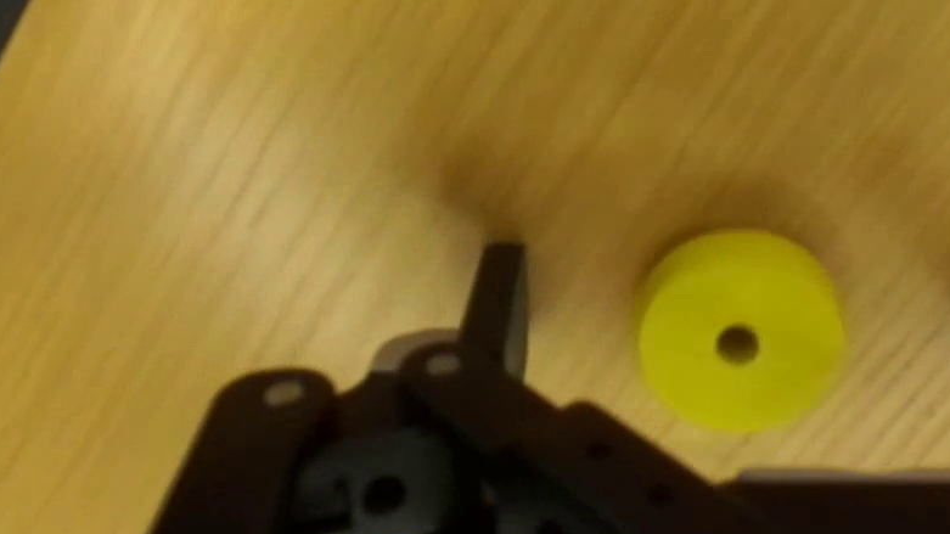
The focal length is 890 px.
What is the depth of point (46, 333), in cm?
15.8
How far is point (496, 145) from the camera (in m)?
0.149
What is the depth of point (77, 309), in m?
0.157
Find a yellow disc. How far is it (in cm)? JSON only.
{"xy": [738, 305], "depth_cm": 14.8}
